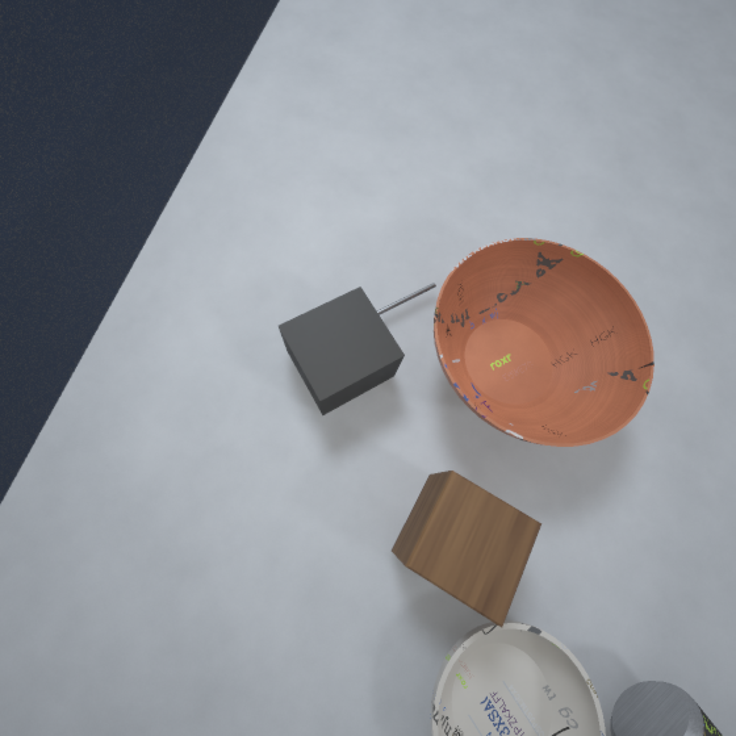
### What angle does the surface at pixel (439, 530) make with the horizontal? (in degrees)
0°

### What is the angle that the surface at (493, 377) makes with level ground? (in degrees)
0°

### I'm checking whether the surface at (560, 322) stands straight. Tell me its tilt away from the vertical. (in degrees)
43°

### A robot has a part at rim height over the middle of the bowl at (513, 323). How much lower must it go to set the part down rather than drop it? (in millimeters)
56 mm

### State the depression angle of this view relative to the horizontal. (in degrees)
71°

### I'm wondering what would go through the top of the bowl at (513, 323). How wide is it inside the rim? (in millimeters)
148 mm

